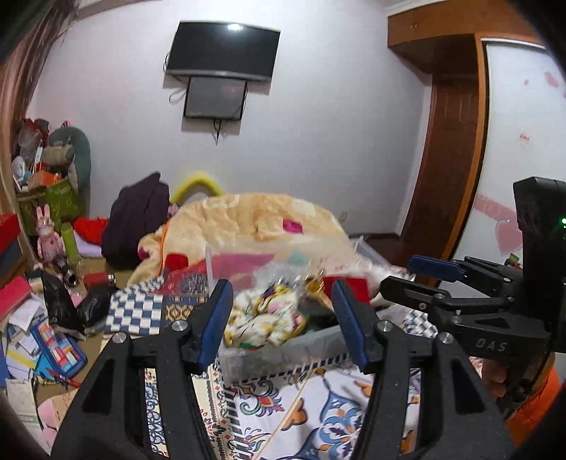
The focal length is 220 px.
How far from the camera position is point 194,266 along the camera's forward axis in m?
0.462

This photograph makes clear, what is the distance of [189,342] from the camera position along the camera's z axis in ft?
0.231

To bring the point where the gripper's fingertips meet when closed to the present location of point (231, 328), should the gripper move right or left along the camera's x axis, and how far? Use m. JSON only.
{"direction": "left", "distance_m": 0.044}

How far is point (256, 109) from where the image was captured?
137.0cm

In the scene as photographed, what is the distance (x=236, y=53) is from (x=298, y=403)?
166.0cm

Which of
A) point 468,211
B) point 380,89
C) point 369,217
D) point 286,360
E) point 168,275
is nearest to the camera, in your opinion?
point 286,360

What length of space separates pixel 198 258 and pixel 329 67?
168.3 centimetres

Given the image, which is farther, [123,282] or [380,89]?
[380,89]

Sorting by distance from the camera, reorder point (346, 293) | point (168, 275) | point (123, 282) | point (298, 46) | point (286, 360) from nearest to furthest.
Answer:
point (346, 293) → point (286, 360) → point (168, 275) → point (123, 282) → point (298, 46)

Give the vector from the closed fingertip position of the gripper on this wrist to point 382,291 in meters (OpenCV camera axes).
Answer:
(0.075, 0.013, 0.019)

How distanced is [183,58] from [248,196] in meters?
1.112

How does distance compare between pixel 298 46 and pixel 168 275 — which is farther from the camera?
pixel 298 46

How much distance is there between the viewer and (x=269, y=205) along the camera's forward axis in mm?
863

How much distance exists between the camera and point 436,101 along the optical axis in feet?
5.321

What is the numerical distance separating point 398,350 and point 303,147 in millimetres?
1686

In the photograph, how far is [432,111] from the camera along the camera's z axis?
1.713m

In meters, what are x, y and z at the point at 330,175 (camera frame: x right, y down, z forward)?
(0.391, -0.450, 1.780)

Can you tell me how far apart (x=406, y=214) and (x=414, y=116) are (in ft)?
3.696

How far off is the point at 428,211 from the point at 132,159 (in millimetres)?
2696

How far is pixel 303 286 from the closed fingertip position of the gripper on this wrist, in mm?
95

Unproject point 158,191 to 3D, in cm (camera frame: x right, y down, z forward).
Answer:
(-52.9, -15.4, 79.9)

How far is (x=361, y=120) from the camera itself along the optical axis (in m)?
1.649

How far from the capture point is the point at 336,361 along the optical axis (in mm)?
225

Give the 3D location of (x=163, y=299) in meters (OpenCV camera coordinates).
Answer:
(-0.173, 0.102, 0.265)

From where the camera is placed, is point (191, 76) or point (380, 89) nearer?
point (191, 76)

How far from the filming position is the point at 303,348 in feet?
0.591

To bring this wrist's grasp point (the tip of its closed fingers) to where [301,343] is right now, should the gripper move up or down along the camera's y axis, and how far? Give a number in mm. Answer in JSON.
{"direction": "down", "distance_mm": 66}
